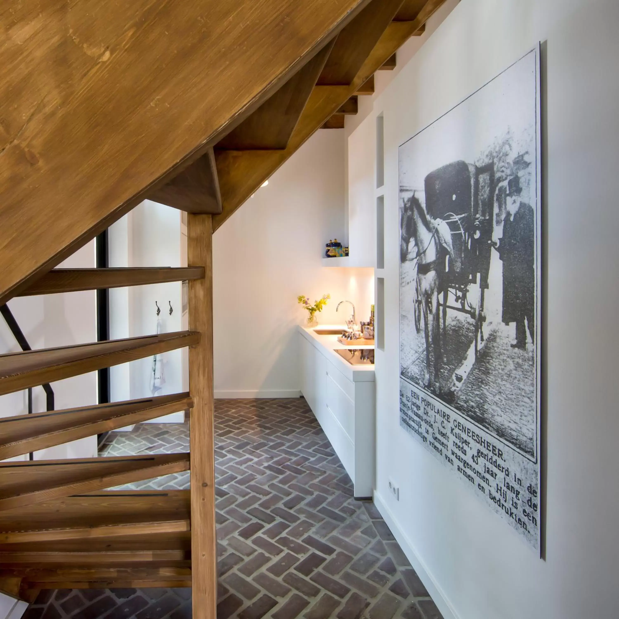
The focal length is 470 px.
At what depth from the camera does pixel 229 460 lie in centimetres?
410

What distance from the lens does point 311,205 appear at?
628cm

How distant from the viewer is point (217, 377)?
20.6ft

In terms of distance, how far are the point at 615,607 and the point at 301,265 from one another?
5.37 m

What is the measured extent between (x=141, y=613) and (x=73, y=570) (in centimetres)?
41

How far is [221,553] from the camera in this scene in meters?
2.71

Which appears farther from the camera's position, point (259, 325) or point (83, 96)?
point (259, 325)

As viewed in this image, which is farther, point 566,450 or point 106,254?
point 106,254

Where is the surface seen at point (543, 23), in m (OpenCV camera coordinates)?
(0.72, -0.88, 1.44)

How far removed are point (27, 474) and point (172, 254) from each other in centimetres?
365

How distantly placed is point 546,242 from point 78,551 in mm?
2129

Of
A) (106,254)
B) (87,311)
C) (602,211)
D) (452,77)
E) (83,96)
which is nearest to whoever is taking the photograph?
(83,96)

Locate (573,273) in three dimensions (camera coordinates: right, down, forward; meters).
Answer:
(0.75, -0.10, 1.33)

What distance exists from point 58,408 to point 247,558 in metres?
1.70

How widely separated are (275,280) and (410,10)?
15.3ft

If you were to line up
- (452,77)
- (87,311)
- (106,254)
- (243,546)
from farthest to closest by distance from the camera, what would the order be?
(106,254) > (87,311) > (243,546) > (452,77)

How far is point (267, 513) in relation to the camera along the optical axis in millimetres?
3188

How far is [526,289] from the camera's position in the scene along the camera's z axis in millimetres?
1520

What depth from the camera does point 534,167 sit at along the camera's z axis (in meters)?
1.47

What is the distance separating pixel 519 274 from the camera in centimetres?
156

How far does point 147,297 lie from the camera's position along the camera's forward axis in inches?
200

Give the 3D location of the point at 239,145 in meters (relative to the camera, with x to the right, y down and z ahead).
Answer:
(-0.26, -0.62, 1.78)
